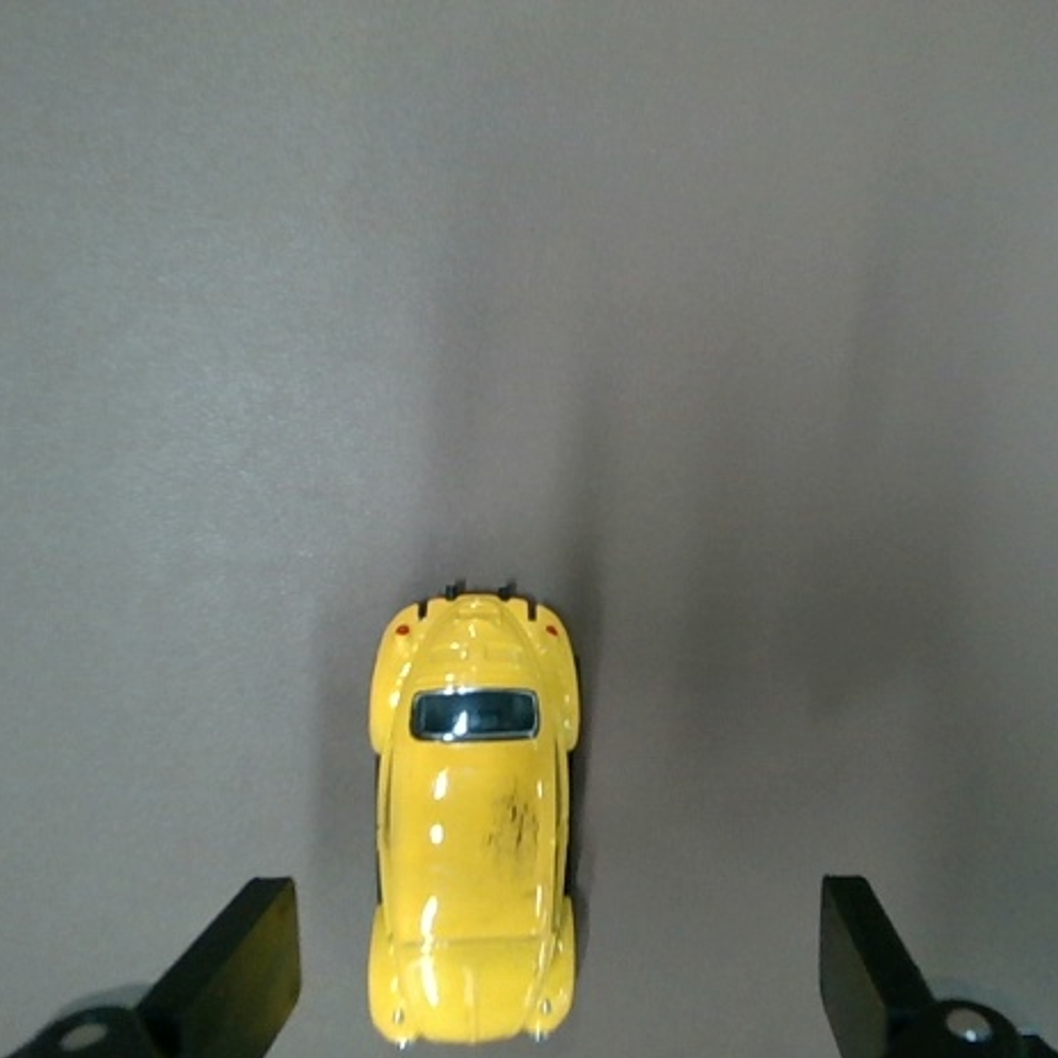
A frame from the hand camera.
Would you mind estimating how wide the yellow beetle car is? Answer: It's about 39 millimetres across.
How long is the yellow beetle car in actual size? Answer: Probably 94 millimetres.
